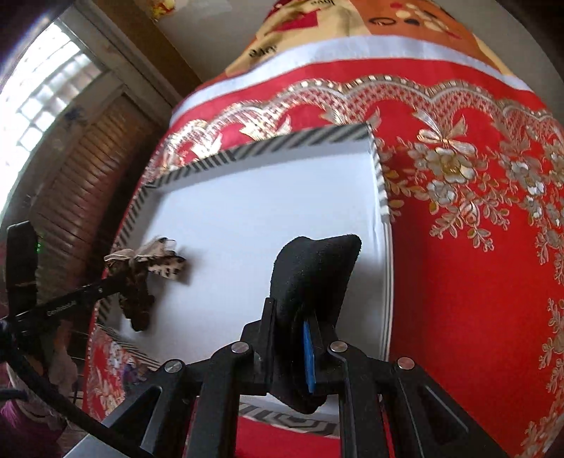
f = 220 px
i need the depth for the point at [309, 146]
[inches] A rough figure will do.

It's roughly 8 inches from the lens.

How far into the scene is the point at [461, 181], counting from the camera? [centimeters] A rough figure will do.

14 centimeters.

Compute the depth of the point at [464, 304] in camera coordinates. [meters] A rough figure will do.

0.11 meters, roughly.

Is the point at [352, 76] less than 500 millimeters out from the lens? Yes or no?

Yes.

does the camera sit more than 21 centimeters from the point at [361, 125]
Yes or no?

No.

